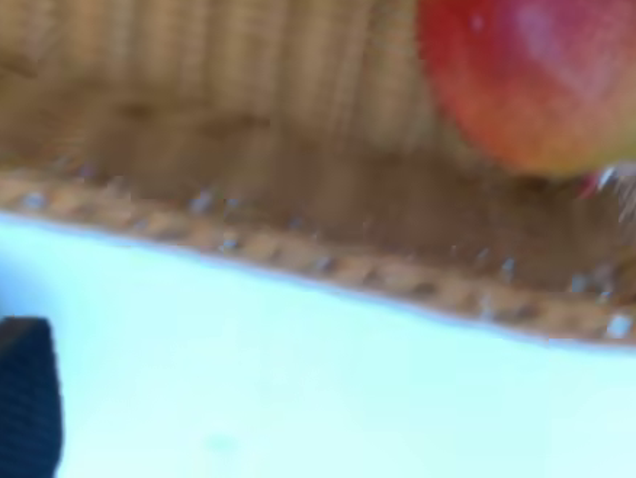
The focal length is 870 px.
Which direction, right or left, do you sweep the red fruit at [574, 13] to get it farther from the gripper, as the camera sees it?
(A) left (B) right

B

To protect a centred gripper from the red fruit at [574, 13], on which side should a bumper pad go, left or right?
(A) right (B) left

A

